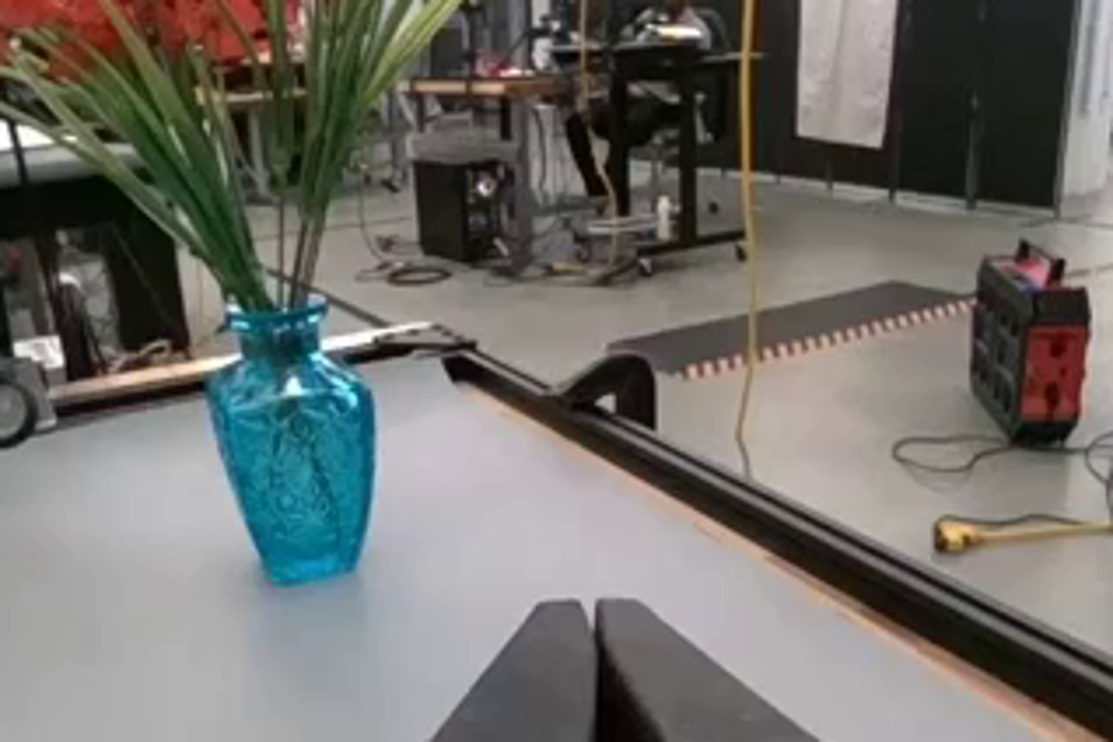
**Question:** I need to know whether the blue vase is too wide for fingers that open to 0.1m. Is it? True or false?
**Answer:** False

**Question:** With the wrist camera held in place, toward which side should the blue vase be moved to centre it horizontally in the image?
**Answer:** Right

